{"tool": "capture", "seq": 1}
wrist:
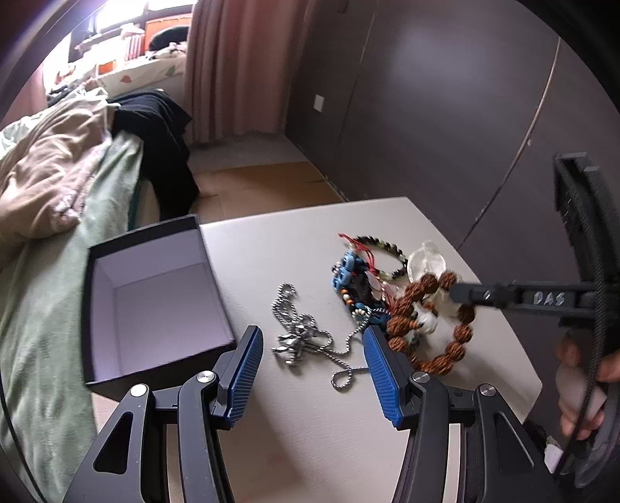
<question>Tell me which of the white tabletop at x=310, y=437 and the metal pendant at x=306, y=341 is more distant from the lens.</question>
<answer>I'd go with the metal pendant.</answer>
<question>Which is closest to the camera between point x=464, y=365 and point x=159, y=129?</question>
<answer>It looks like point x=464, y=365 is nearer.</answer>
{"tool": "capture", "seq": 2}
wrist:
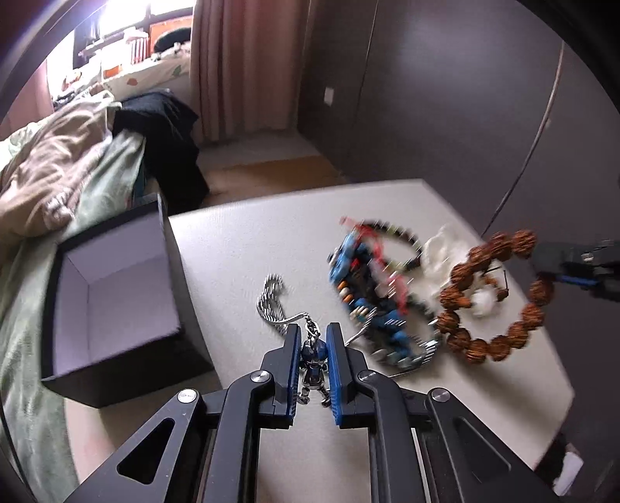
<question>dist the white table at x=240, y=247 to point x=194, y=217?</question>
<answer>68 mm</answer>
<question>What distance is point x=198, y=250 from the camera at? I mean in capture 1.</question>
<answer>Around 186 mm.</answer>
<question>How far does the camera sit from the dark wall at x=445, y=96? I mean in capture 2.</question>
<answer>Roughly 475 mm from the viewpoint.</answer>
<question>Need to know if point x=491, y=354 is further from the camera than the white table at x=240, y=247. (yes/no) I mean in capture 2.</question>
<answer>No</answer>
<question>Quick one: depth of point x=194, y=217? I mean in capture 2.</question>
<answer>Estimated at 215 mm.</answer>
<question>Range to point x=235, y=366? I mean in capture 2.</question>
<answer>Maybe 136 mm.</answer>
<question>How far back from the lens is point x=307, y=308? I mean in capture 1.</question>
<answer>It's about 207 mm away.</answer>
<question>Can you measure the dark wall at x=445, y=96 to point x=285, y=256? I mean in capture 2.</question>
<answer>~700 mm</answer>
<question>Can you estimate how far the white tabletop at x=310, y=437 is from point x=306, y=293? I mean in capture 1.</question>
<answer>Around 125 mm, point to point.</answer>
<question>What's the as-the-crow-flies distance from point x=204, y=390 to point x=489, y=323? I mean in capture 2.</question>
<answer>roughly 236 mm</answer>
